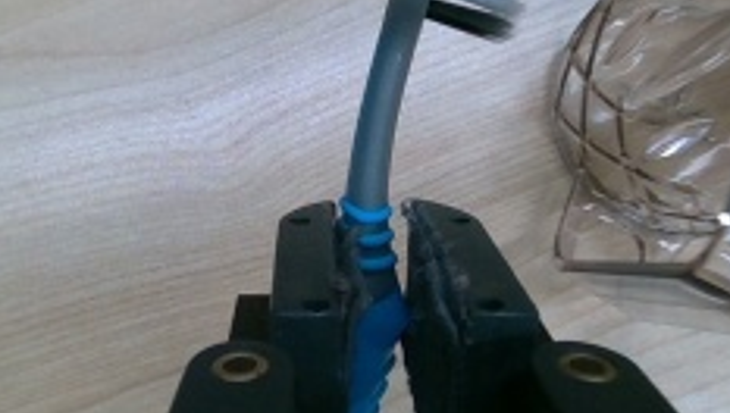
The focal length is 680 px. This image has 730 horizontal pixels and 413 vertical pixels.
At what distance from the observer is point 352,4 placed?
7.61 inches

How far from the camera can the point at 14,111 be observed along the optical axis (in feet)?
0.583

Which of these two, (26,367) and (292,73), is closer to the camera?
(26,367)

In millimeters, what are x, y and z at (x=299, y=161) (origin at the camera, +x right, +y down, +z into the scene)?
(-18, -12, 183)

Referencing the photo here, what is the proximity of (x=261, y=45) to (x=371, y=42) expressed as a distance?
31 mm

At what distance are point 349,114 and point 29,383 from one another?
0.358ft

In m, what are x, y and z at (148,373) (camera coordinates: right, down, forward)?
(-0.055, 0.043, 0.169)

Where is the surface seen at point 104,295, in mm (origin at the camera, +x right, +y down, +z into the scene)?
(-68, 23, 171)

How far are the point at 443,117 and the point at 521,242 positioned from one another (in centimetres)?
4.0

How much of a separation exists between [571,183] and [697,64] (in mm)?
69

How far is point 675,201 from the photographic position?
0.142m

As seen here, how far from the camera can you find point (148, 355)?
17.0 centimetres

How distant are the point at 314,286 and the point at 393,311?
0.019 meters

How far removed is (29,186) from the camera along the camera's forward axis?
6.87 inches

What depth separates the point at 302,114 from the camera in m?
0.186

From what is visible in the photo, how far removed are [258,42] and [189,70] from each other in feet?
0.068

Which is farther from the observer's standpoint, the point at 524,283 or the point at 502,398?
the point at 524,283

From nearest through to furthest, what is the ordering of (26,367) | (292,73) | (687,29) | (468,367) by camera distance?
(468,367), (687,29), (26,367), (292,73)

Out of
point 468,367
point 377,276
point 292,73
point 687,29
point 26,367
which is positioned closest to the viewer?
point 468,367

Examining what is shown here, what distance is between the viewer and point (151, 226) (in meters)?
0.176

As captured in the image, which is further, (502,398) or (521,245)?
(521,245)

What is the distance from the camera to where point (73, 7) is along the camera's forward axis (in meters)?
0.185

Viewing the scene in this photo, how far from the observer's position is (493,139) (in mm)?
190
